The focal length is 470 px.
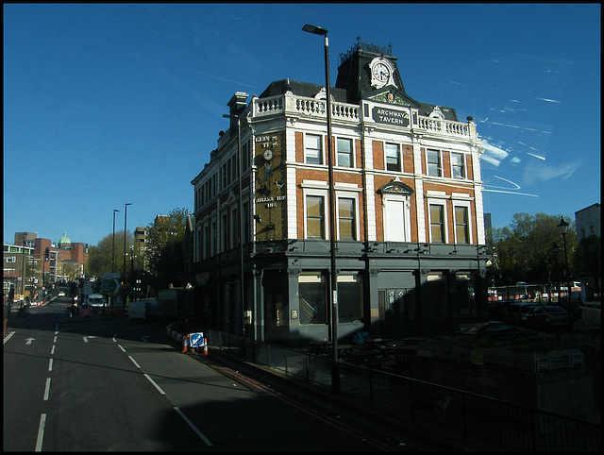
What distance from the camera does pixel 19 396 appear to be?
44.0 feet

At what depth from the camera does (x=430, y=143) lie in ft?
98.3

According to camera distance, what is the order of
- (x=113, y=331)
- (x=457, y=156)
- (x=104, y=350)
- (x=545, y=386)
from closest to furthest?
(x=545, y=386) < (x=104, y=350) < (x=457, y=156) < (x=113, y=331)

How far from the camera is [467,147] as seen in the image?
102 ft

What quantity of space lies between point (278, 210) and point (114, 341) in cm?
1443

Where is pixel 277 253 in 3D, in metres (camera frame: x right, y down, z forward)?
(-1.31, 1.41, 25.44)

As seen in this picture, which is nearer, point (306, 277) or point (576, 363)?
point (576, 363)

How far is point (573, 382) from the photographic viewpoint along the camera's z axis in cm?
1028

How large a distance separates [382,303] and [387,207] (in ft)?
18.7

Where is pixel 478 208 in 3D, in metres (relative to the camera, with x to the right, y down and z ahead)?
(11.65, -1.27, 30.77)

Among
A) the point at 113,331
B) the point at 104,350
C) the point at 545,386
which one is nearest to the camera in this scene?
the point at 545,386

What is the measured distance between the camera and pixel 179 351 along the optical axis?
25484 mm

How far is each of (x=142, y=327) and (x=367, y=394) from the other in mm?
37583

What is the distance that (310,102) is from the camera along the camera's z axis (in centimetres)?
2734

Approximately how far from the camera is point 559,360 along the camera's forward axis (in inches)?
401

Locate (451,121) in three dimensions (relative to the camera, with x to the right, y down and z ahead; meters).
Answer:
(9.94, -7.05, 31.05)

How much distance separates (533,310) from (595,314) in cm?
1855

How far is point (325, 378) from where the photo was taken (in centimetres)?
1413

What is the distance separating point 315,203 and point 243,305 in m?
7.23

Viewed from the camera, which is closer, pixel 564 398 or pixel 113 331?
pixel 564 398

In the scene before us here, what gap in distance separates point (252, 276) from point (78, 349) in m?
10.1

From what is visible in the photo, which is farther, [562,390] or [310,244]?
[310,244]

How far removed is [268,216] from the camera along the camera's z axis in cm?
2653
